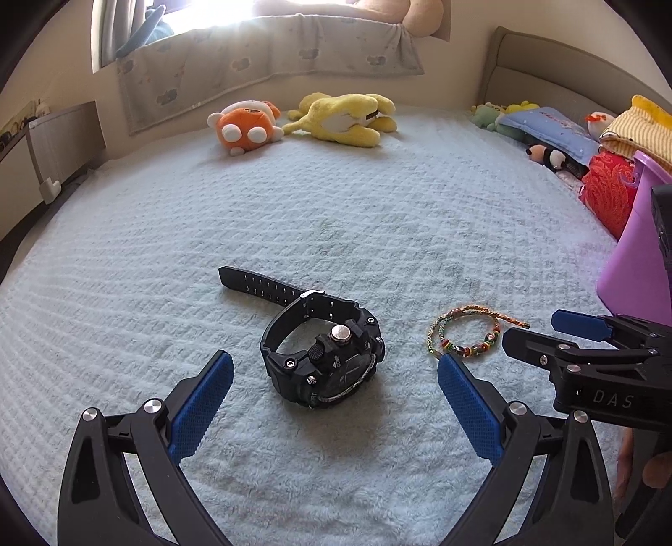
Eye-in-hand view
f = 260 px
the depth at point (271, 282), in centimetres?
Roughly 17.7 centimetres.

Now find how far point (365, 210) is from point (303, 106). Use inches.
Approximately 20.0 inches.

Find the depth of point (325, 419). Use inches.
5.0 inches.

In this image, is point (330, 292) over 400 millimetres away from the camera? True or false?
false

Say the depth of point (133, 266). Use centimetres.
Close to 20.7 centimetres.

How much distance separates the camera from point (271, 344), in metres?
It's about 0.142 metres away.

